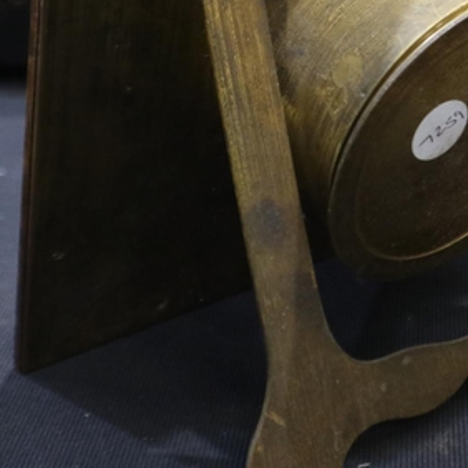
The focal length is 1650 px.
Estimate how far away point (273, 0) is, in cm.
35.8
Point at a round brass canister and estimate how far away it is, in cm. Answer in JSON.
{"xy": [419, 80], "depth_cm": 33.6}
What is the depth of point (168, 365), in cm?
38.8
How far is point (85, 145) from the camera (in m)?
0.37
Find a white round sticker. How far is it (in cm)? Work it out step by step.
Position in the image: (440, 130)
Edge pixels: (415, 156), (463, 103)
Size in the image = √((463 − 415)² + (156 − 103)²) = 72 px
Physical size ≈ 1.5 cm
Depth = focal length × physical size ÷ size in the image = 1650 × 1.5 ÷ 72 = 34.4 cm
